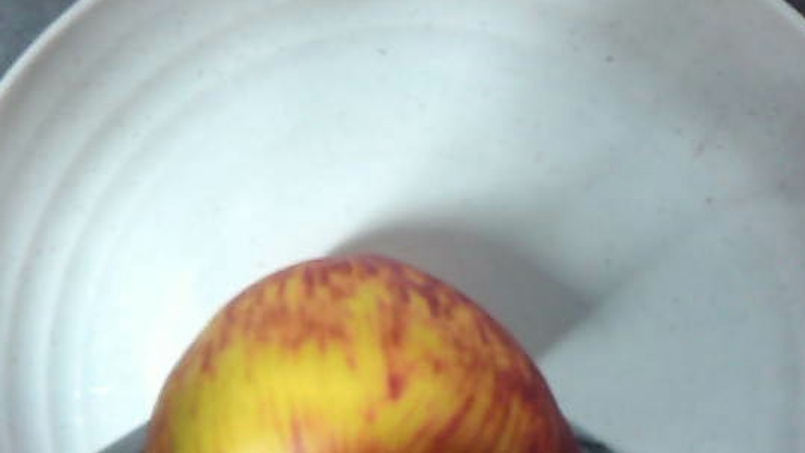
Operator: Next target the plate at <574, 126>: what gripper-frame move gets the fingertips there?
(A) right 0.042 m / down 0.055 m / forward 0.018 m (B) left 0.042 m / down 0.055 m / forward 0.018 m (C) right 0.042 m / up 0.055 m / forward 0.018 m (D) left 0.042 m / up 0.055 m / forward 0.018 m
Robot: C
Operator: from the fingertips, is the apple at <357, 437> under 0.028 m away
(A) Yes (B) No
Robot: B
